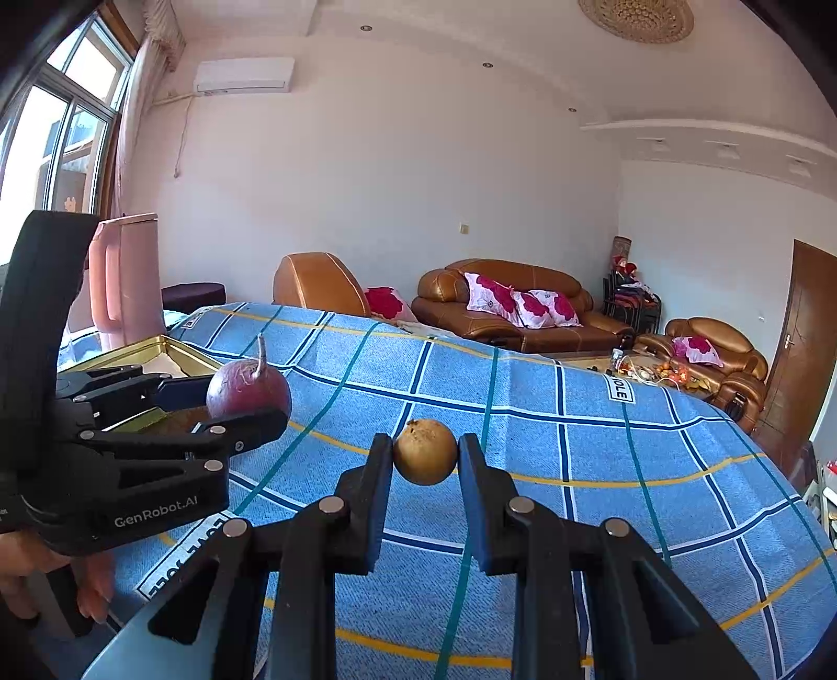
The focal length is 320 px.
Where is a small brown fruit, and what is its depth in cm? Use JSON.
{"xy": [424, 451], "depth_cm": 11.1}
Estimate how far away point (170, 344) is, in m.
0.327
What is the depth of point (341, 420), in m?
0.297
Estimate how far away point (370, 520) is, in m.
0.073
